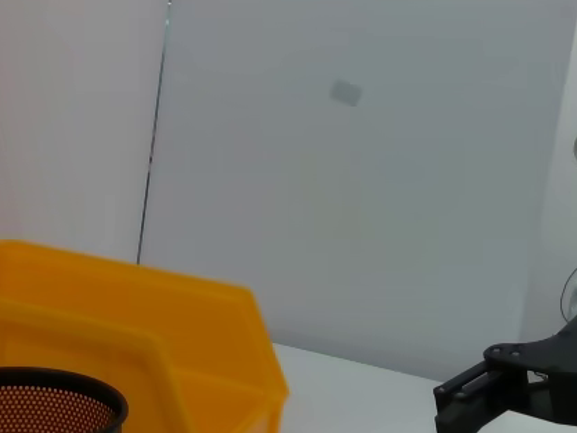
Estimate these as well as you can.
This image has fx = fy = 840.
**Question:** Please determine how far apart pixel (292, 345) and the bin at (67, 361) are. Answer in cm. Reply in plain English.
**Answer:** The bin at (67, 361) lies at a distance from pixel (292, 345) of about 46.6 centimetres.

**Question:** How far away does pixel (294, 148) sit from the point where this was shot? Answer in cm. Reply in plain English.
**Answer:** Seen from the camera, pixel (294, 148) lies at a depth of 86.1 centimetres.

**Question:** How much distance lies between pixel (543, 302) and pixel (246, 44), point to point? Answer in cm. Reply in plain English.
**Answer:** The distance of pixel (543, 302) from pixel (246, 44) is about 169.9 centimetres.

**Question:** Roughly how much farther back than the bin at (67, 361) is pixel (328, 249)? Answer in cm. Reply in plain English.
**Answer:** The distance from the camera to pixel (328, 249) exceeds that to the bin at (67, 361) by 44.1 centimetres.

